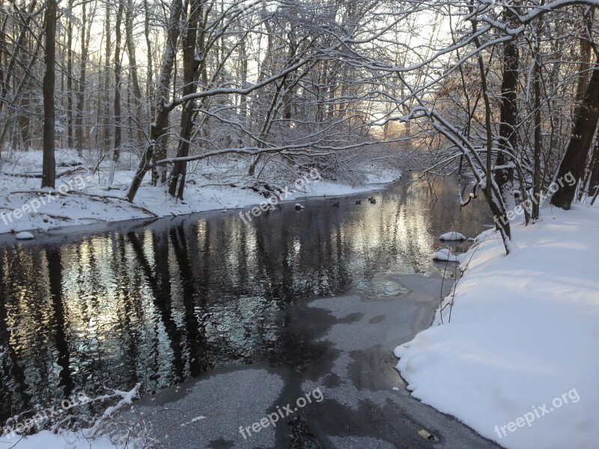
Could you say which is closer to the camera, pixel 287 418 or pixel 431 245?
pixel 287 418

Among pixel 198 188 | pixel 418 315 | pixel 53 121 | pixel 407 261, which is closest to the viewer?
pixel 418 315

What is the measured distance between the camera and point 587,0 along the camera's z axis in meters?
4.80

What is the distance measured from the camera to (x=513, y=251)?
8.02 metres

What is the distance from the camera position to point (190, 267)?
11.4m

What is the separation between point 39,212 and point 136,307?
10673 millimetres

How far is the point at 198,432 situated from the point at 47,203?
15435 millimetres

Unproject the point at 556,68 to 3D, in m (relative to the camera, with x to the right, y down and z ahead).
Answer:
(6.11, -3.71, 9.41)

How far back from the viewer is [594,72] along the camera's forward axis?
8.55 meters

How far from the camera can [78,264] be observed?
11172 millimetres

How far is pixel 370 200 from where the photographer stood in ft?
87.6

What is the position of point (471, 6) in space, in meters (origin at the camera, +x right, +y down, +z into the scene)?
(2.18, -2.76, 5.02)

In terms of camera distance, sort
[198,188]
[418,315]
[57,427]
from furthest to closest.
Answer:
[198,188]
[418,315]
[57,427]

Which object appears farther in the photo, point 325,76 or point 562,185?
point 325,76

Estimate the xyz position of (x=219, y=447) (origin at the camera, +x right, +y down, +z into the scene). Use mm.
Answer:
(-841, 2357, 4176)

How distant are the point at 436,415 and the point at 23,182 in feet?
64.6

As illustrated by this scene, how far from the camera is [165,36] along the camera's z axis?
21609 millimetres

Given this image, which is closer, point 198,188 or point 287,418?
point 287,418

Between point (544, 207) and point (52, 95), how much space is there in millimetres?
17719

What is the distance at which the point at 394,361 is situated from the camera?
6051mm

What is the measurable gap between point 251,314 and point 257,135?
10440 millimetres

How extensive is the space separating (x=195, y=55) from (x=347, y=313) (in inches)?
585

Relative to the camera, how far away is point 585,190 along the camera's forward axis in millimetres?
11148
